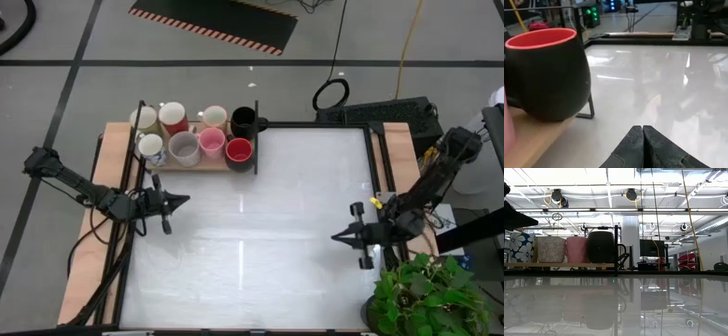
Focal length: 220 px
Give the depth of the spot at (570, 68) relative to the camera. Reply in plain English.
Close to 0.267 m.
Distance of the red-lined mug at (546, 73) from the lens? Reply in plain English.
Roughly 0.255 m.
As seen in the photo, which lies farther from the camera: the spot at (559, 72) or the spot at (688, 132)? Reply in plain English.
The spot at (688, 132) is further.
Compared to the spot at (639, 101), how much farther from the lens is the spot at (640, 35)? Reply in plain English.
Something like 0.391 m.
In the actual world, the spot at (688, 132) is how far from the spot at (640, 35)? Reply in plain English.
My estimate is 0.544 m.
